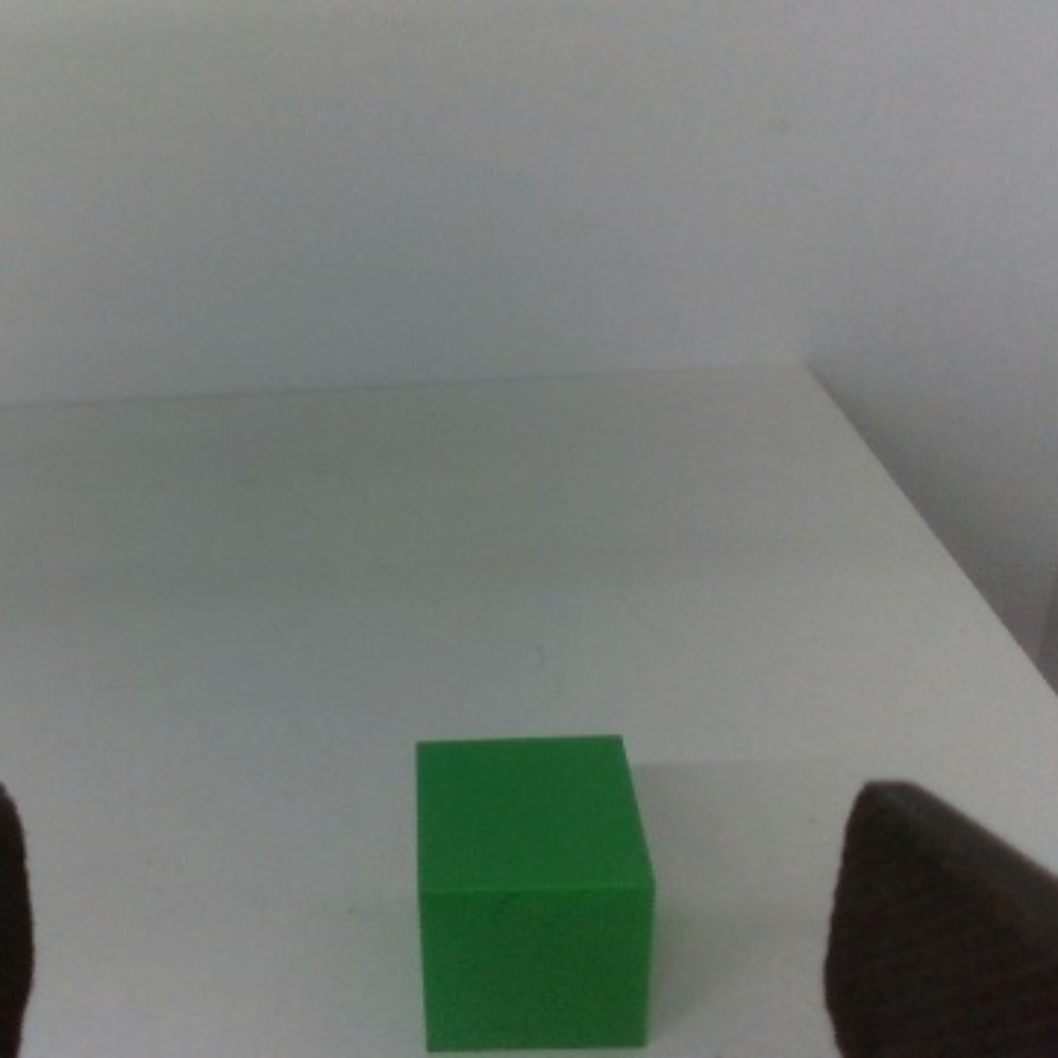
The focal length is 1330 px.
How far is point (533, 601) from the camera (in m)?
0.48
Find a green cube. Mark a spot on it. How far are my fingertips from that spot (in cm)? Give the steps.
Where the fingertips would meet: at (433, 880), depth: about 11.9 cm
Green cube: at (536, 886), depth: about 28.6 cm
Ahead = object depth - fingertip depth = 28.6 - 11.9 = 16.7 cm
Right of the fingertips: about 3.1 cm
Down from the fingertips: about 4.6 cm
Total distance = sqrt(ahead^2 + right^2 + down^2) = sqrt(16.7^2 + 3.1^2 + 4.6^2) = 17.6 cm
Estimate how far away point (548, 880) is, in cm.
28.7
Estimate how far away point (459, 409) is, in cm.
62.4
